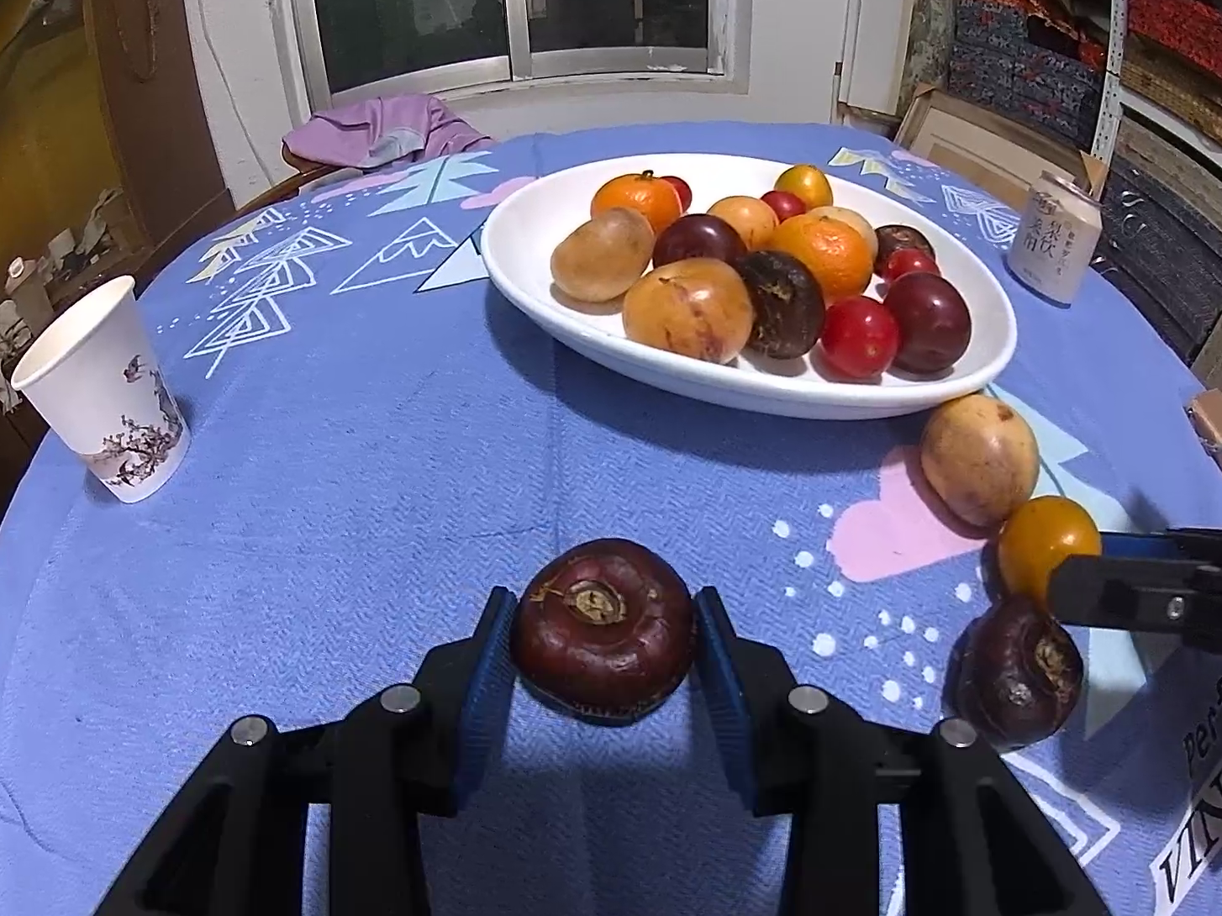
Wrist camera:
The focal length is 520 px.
The physical width of the dark purple fruit seen at column 603, row 632 comes out to 4.0 centimetres.
The distance between the lens and the dark purple fruit seen at column 603, row 632 is 10.5 centimetres.
Comparing the tan round fruit seen at column 981, row 454 with the white plate, the object at greater depth is the white plate.
